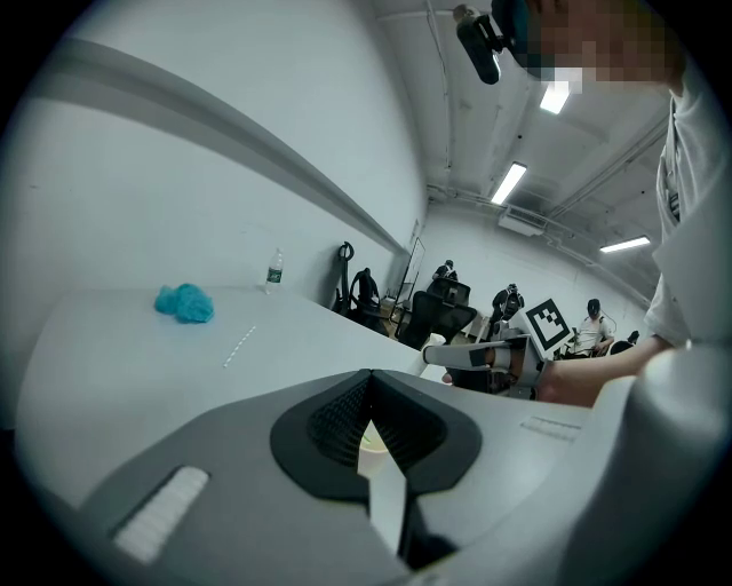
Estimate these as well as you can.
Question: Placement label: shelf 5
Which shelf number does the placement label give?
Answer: Shelf 5

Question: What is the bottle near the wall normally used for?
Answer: It is normally used for holding something to drink, such as water.

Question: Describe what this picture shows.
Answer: A wide-angle view over a gripper's dark jaws shows a white table with a crumpled blue item, a thin striped stick and a clear bottle, with people and a black office chair in the room behind.

Question: Let me know the depth of the bottle at pixel 275,270. In centimeters, please. Format: JSON
Answer: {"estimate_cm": 75.2}

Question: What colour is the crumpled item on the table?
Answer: The crumpled item on the table is bright blue.

